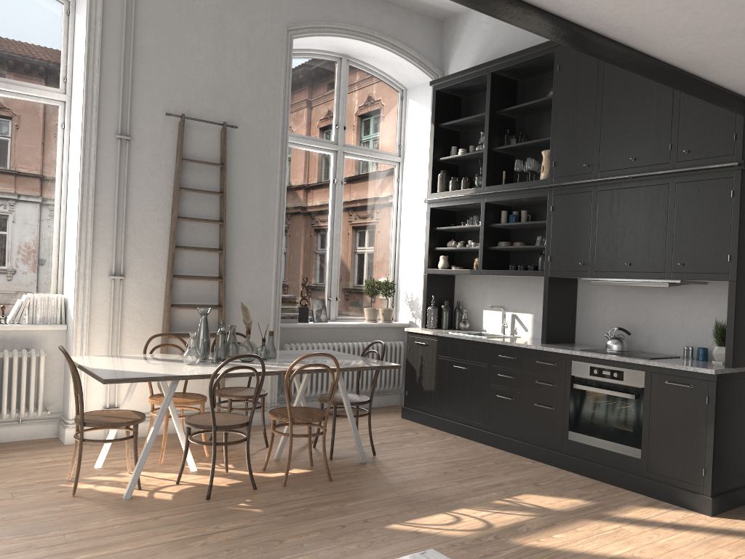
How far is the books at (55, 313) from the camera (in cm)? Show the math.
Opposite edges: (54, 294), (54, 324)
Real size ≈ 25.3 cm
Size in the image = 324 - 294 = 30 px
Focal length ≈ 650 px
Distance from the camera = focal length × real size / size in the image = 650 × 25.3 / 30 = 548.2 cm
